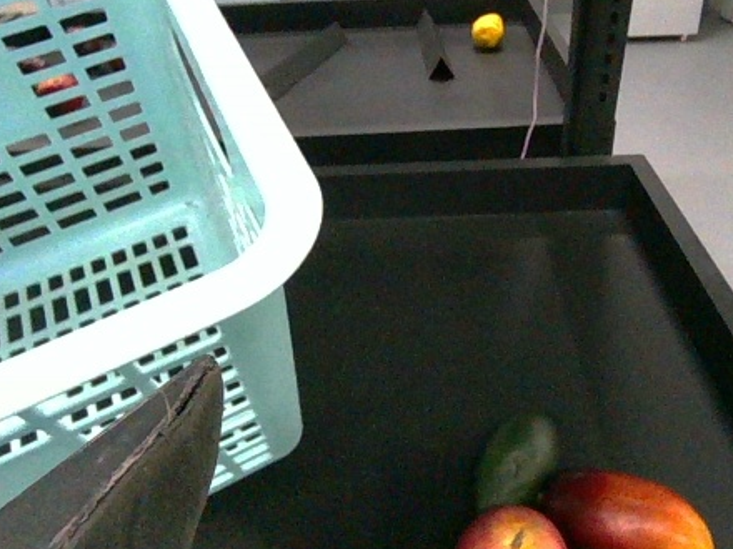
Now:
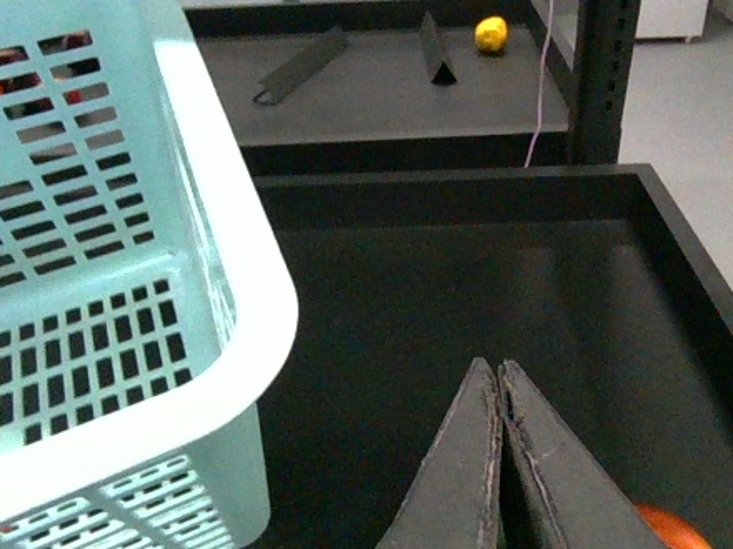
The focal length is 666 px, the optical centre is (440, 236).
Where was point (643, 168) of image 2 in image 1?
[637, 159]
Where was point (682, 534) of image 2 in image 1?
[672, 505]
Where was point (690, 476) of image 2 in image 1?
[681, 454]
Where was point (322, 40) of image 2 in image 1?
[321, 37]
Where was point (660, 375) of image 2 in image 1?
[653, 358]
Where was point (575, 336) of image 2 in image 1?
[570, 322]
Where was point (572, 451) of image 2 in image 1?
on the gripper
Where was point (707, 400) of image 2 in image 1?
[698, 381]
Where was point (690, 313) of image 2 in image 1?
[682, 299]
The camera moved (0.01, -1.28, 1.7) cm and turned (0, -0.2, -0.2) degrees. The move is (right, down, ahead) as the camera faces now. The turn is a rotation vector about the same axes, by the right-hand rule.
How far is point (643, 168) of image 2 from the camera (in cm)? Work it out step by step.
Same point in image 1: (637, 159)
Lens distortion: small
Without the rotation = (637, 159) rotated by (0, 0.2, 0.2) degrees = (640, 160)
Parallax in y = 160 - 168 = -8 px, too small to triangulate
Estimated depth ≈ 84.1 cm
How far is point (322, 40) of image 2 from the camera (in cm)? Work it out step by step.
Same point in image 1: (321, 37)
Lens distortion: small
Without the rotation = (321, 37) rotated by (0, 0.2, 0.2) degrees = (324, 37)
Parallax in y = 37 - 40 = -3 px, too small to triangulate
Estimated depth ≈ 135.7 cm
